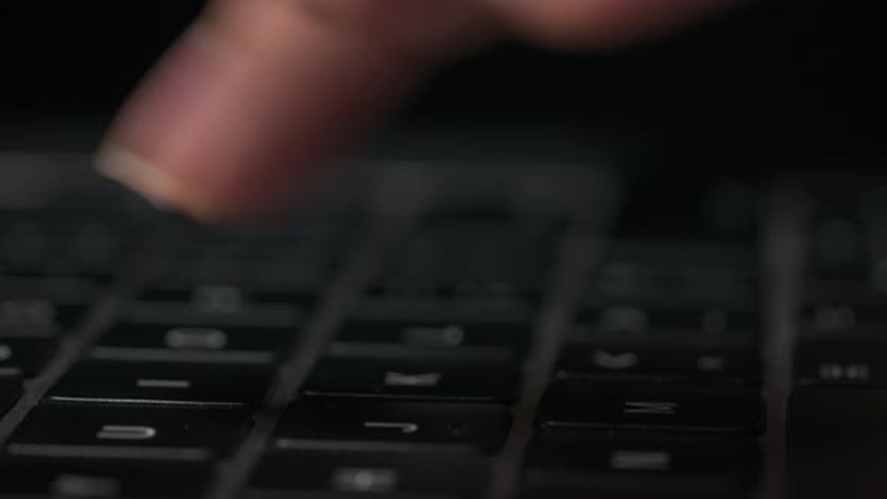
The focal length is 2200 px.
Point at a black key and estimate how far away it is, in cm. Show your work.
Pixel: (128, 433)
Endpoints: (14, 433), (245, 430)
Apparent span = √((245 − 14)² + (433 − 430)²) = 231 px
Real span ≈ 1.5 cm
Distance from the camera = focal length × real span ÷ apparent span = 2200 × 1.5 ÷ 231 = 14.3 cm
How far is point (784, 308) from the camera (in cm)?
17.0
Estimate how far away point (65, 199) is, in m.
0.198
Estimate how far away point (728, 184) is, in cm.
19.9
